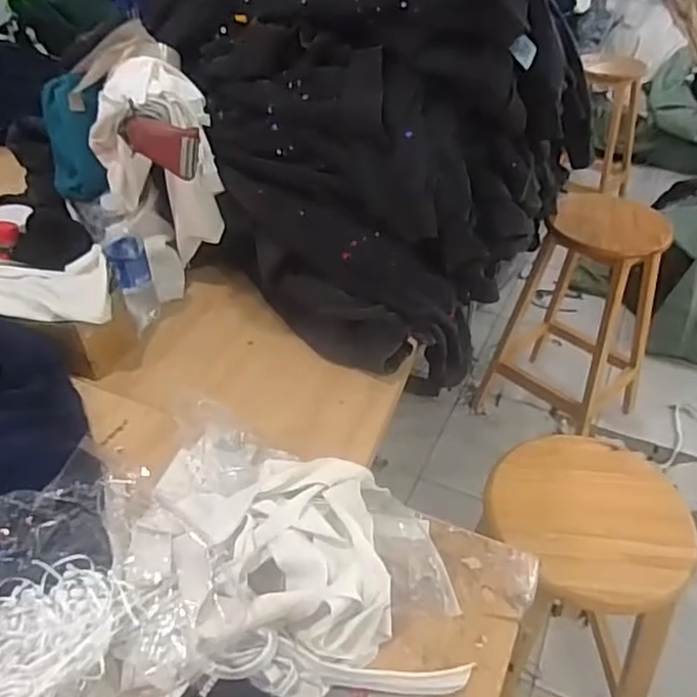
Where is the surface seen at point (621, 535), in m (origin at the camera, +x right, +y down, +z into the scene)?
(0.375, 0.256, 0.869)

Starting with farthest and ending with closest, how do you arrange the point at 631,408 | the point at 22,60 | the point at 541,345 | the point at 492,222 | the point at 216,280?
1. the point at 541,345
2. the point at 631,408
3. the point at 22,60
4. the point at 216,280
5. the point at 492,222

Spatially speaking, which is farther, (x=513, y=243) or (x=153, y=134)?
(x=513, y=243)

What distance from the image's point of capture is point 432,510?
1576 millimetres

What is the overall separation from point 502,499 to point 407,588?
0.350m

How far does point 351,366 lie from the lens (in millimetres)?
912

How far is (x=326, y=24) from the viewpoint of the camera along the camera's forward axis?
90.5cm

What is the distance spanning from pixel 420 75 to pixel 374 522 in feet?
1.974

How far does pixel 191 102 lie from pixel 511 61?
455mm

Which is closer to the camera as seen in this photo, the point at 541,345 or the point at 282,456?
the point at 282,456

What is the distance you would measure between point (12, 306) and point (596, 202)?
1.284m

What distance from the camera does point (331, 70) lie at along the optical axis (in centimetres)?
89.8

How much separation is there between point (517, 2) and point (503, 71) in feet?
0.281

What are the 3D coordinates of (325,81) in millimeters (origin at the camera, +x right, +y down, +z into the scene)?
(-33, -379, 897)

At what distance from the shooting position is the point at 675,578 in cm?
83.3

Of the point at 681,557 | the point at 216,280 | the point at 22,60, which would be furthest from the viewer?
the point at 22,60

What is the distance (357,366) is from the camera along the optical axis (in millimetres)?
909

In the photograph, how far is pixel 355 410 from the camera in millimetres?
851

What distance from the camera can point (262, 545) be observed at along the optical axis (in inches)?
23.11

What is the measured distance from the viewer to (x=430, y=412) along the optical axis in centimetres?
185.4

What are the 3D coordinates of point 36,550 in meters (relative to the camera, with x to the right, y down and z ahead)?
(-0.287, 0.186, 0.581)

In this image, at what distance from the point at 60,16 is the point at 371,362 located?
164.5cm

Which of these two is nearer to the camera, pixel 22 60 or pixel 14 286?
pixel 14 286
